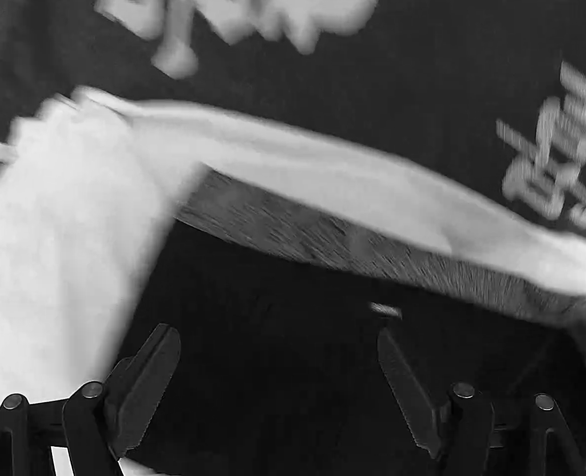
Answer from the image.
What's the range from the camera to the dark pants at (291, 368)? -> I'd estimate 7.7in.
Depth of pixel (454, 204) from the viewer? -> 10.5in.
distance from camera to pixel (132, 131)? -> Pixel (132, 131) sits about 9.9in away.
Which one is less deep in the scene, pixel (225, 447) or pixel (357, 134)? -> Pixel (225, 447) is in front.
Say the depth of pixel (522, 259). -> Maybe 10.1in.
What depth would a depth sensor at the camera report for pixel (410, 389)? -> Close to 3.3in.
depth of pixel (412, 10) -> Roughly 6.6in from the viewpoint.
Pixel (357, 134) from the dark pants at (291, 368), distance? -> approx 8.1in
